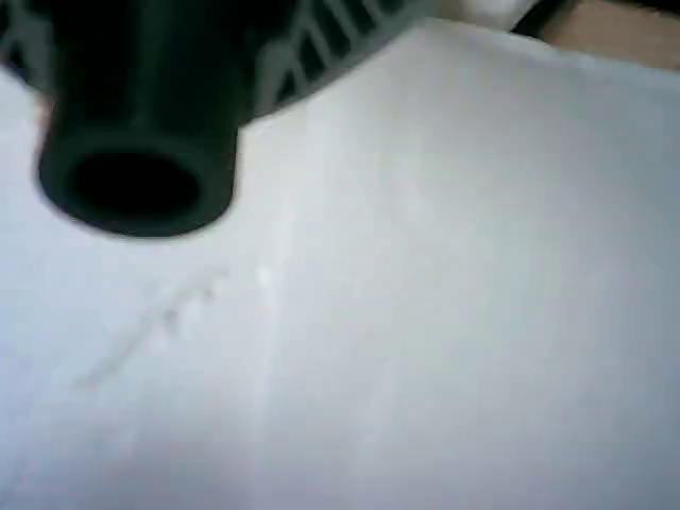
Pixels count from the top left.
| depth to the spot at pixel (192, 295) (centimetres) | 21.3 |
| the spot at pixel (7, 156) depth value (centimetres) | 18.2 |
| point-to-point distance the spot at pixel (7, 156)–the spot at pixel (192, 295) (centimetres) | 8.8 |
